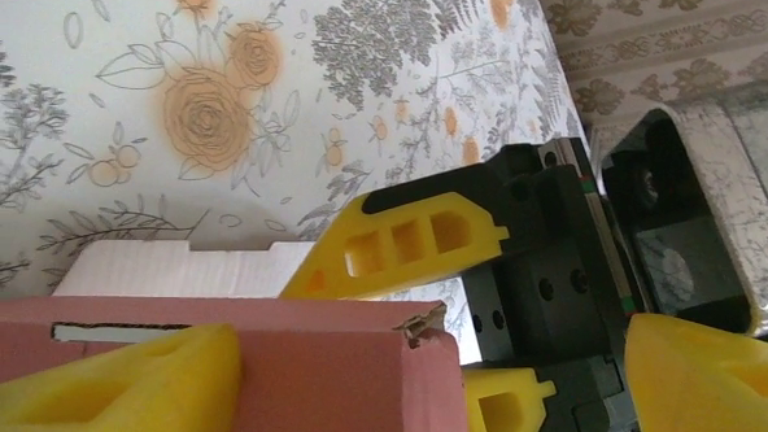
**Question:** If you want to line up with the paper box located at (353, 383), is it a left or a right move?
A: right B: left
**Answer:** B

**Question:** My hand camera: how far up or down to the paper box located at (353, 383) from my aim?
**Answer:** 0.004 meters down

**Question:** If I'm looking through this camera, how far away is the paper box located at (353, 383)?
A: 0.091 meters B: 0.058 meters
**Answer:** A

